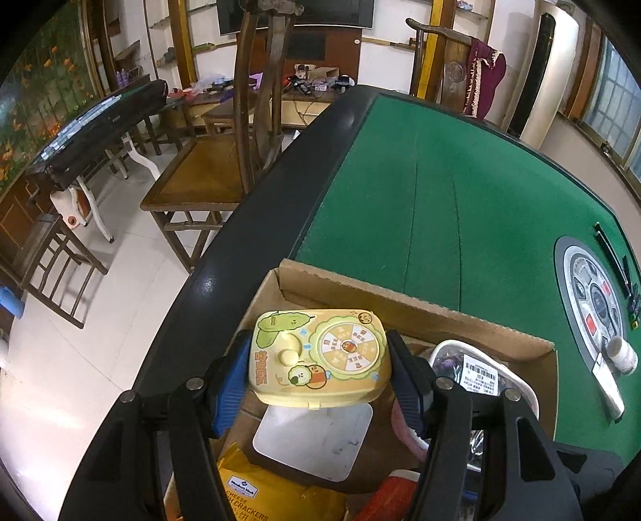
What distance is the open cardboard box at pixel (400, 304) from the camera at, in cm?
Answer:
12.5 centimetres or so.
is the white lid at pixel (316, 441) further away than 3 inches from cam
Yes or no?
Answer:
Yes.
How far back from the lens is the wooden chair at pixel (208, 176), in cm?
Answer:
68.5 centimetres, roughly.
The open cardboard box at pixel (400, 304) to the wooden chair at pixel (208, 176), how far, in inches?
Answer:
The distance is about 29.6 inches.
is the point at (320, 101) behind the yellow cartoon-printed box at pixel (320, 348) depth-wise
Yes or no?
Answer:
Yes.
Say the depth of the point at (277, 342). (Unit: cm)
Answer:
Looks like 10.6 centimetres.
